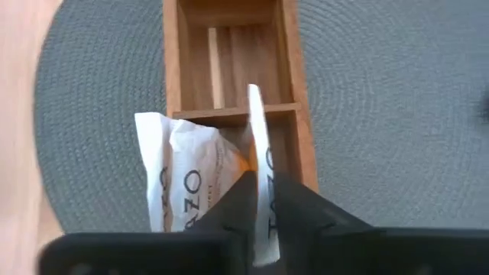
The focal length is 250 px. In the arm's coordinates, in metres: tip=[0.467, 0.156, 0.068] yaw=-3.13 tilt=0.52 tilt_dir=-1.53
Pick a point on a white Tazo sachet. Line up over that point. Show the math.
White Tazo sachet: at (261, 165)
Where the gripper would land: (258, 180)
Gap right in the picture ≈ -0.003 m
Gap up in the picture ≈ 0.007 m
Picture right, in the arm's axes = (cos(yaw), sin(yaw)) = (cos(-3.13), sin(-3.13)) = (-1.000, -0.012)
Picture up, in the arm's axes = (-sin(yaw), cos(yaw)) = (0.012, -1.000)
Move = gap right · picture right + gap up · picture up = -0.003 · (-1.000, -0.012) + 0.007 · (0.012, -1.000) = (0.003, -0.007) m
Goal = tip + move = (0.467, 0.156) + (0.003, -0.007) = (0.470, 0.149) m
Distance to move = √(0.003² + (-0.007)²) = 0.008 m
Already lined up (within 0.02 m)? 0.008 < 0.02, so yes
